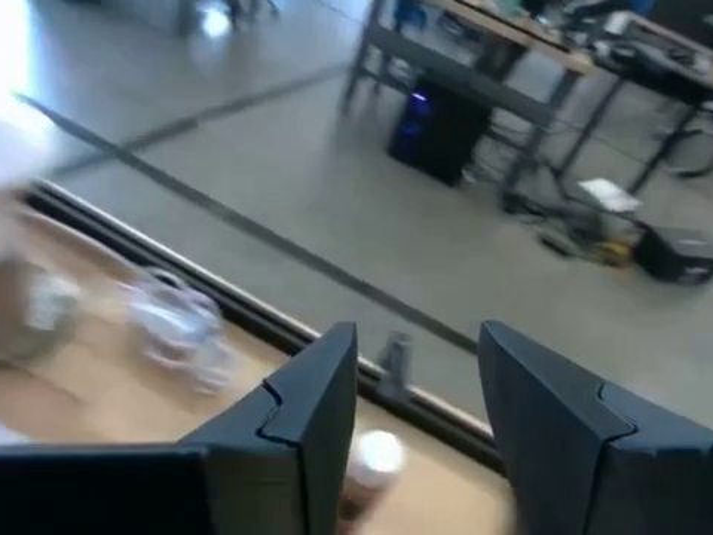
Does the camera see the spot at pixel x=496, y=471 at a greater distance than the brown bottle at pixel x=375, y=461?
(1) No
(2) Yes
(2)
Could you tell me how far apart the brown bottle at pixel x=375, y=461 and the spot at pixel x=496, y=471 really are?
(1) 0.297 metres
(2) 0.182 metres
(2)
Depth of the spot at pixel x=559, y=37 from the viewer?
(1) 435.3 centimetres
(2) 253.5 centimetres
(2)
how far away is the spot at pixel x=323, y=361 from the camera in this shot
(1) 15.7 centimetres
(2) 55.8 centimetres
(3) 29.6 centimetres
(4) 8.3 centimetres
(4)
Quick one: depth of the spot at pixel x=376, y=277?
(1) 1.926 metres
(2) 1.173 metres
(1)
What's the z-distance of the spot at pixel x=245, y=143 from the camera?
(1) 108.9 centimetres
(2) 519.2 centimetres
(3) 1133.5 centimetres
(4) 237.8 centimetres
(4)
